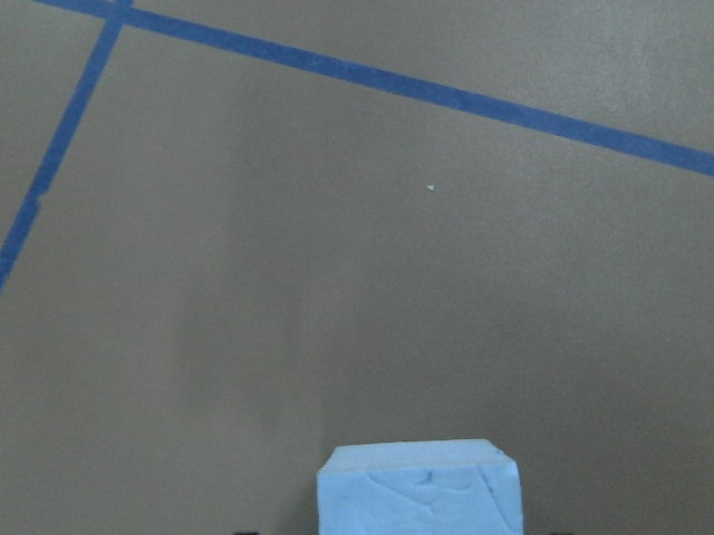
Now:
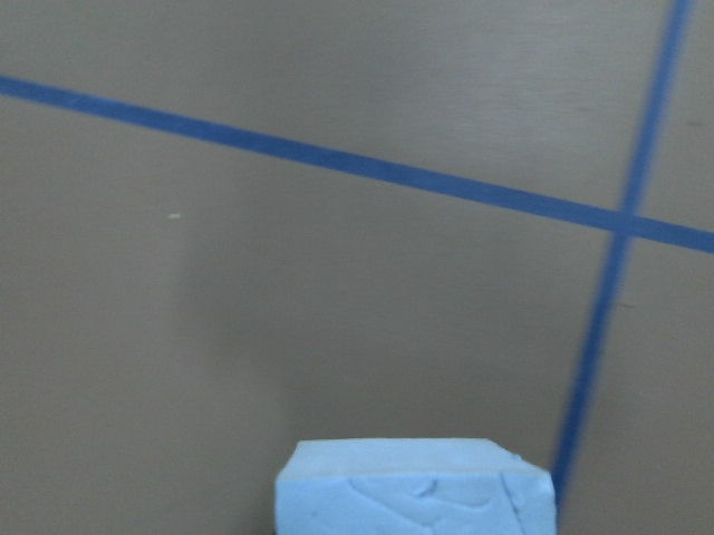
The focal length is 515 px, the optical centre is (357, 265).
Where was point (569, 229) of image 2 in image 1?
out of view
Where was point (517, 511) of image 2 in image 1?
moved
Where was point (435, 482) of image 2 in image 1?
moved
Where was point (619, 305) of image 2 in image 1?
out of view
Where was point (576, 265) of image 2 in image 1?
out of view
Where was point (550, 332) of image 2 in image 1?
out of view
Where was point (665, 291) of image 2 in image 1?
out of view
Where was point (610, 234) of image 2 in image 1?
out of view
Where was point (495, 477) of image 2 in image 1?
moved
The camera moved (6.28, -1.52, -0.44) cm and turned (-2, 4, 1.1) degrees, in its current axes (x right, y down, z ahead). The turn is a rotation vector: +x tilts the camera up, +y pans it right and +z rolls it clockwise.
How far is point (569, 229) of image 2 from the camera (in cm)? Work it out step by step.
In image 1: out of view, so can't triangulate
Depth ≈ 23.3 cm
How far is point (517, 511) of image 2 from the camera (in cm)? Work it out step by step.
In image 1: it moved, so can't triangulate
Depth ≈ 11.2 cm
